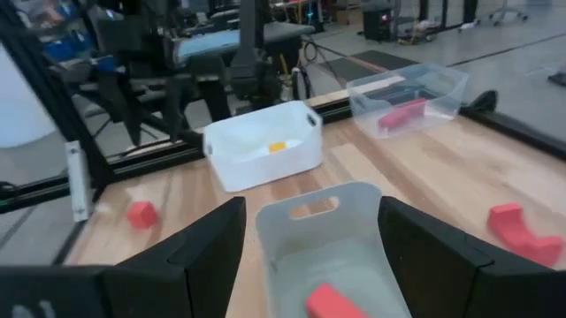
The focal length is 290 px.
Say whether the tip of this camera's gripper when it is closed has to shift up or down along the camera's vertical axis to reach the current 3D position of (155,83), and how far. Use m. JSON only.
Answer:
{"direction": "up", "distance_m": 0.117}

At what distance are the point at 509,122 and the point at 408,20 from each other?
459.6 cm

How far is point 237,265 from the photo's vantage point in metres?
0.10

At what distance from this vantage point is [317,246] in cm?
34.6

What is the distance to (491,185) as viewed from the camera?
0.39 metres

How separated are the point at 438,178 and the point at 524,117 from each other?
2.24 m

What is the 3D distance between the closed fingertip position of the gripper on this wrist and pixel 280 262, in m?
0.25

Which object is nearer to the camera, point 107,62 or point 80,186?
point 107,62

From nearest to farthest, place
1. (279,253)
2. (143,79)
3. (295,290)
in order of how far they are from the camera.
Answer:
(295,290) < (279,253) < (143,79)

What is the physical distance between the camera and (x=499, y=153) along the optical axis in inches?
17.33

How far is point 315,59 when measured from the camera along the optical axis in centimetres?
425.7

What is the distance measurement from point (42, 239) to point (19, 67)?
282 millimetres

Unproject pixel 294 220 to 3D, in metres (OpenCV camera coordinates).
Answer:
(0.008, 0.068, 0.324)

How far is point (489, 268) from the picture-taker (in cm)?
5.7

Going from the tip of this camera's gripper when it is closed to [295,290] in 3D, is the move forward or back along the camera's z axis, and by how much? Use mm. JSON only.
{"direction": "forward", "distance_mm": 197}

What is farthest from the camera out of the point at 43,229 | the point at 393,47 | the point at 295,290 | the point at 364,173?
the point at 393,47

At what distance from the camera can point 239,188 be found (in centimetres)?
47.7

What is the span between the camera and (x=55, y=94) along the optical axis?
48.5 centimetres

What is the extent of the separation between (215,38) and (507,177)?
3.558 ft

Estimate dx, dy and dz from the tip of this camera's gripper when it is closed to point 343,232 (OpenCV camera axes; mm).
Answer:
(57, 68, 234)

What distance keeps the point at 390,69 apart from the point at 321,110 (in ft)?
9.91

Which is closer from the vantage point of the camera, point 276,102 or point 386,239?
point 386,239

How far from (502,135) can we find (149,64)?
1.817 feet

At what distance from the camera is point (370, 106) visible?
0.52m

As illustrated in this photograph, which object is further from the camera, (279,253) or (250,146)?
(250,146)

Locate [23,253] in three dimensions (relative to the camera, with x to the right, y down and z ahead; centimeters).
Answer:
(-41.5, 14.6, 44.7)

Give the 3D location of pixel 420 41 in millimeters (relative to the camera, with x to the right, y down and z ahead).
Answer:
(1935, -1718, 4119)
